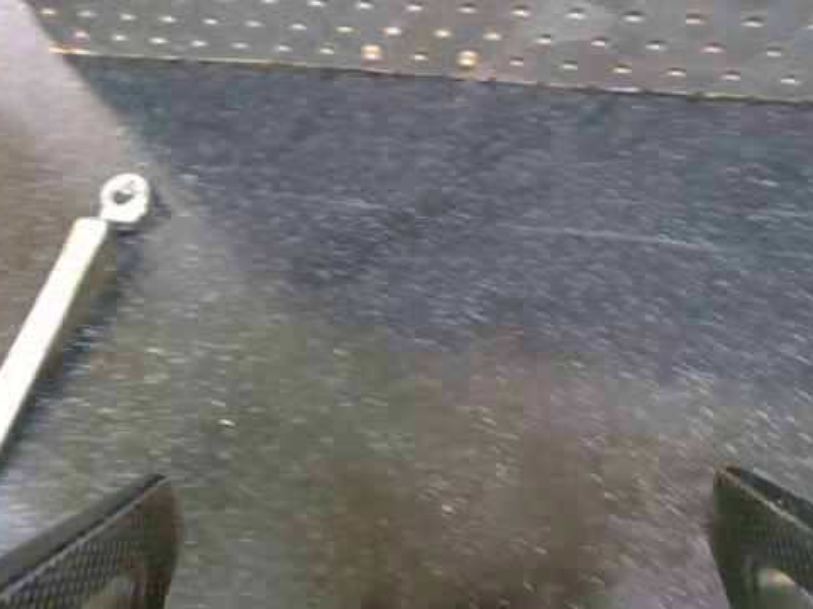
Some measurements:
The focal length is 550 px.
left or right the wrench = left
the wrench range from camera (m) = 0.23
